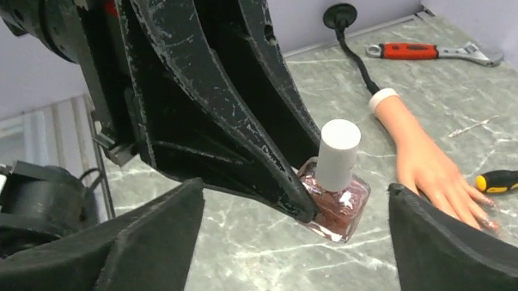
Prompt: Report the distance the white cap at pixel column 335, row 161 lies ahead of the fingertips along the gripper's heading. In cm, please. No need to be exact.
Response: 1

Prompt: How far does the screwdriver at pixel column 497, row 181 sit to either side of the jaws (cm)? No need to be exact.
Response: 26 right

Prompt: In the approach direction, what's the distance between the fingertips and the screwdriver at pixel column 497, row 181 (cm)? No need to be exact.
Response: 20

